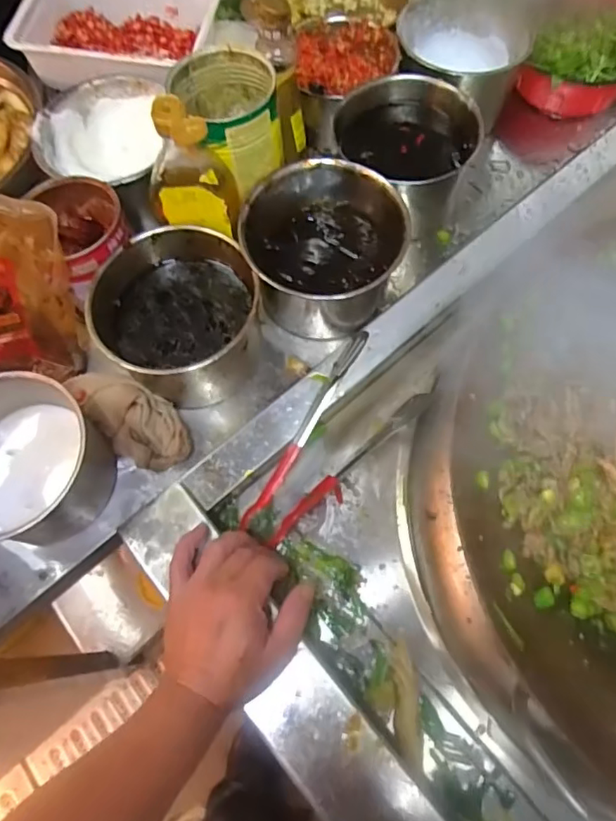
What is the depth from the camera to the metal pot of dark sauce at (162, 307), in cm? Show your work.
Edges: (178, 226), (178, 409)
True span parallel to the image plane ≈ 17.7 cm
Span in the image = 409 − 226 = 183 px
Focal length ≈ 570 px
Distance = focal length × true span ÷ span in the image = 570 × 17.7 ÷ 183 = 55.1 cm
